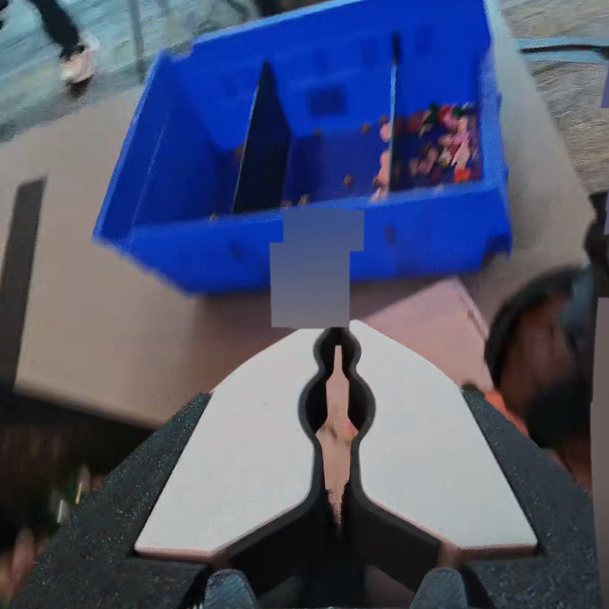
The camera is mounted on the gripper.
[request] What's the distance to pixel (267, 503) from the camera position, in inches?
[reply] about 2.7 inches
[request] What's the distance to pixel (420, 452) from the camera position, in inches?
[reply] about 3.0 inches
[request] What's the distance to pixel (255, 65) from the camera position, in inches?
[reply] about 17.0 inches
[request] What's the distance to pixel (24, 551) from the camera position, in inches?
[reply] about 8.3 inches
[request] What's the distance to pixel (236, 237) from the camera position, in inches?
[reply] about 12.1 inches
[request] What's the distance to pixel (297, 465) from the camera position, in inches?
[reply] about 3.0 inches
